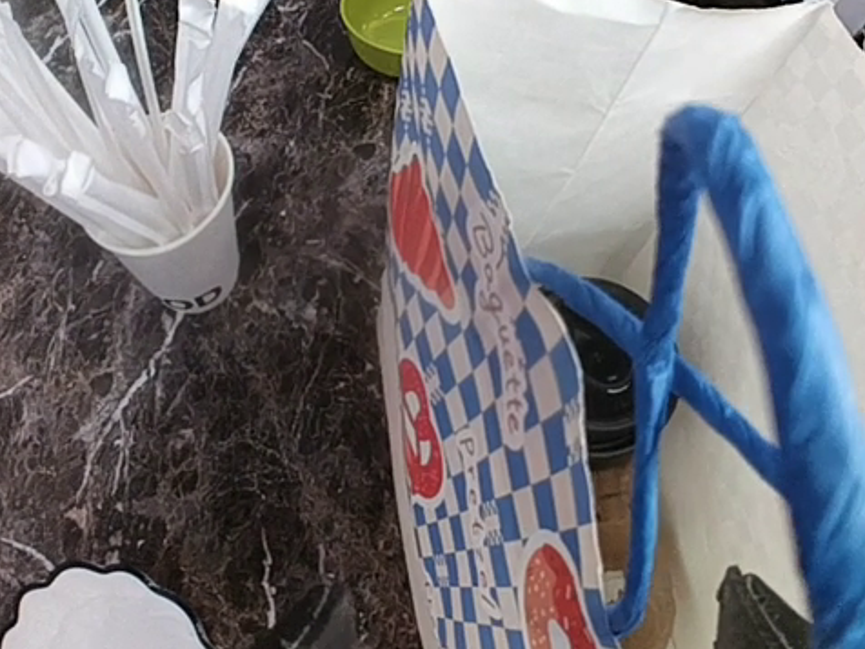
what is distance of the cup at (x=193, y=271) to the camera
~310 millimeters.
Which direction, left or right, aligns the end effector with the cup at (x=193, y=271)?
Left.
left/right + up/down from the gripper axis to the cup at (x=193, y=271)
Left: 184 millimeters and down: 33 millimeters.
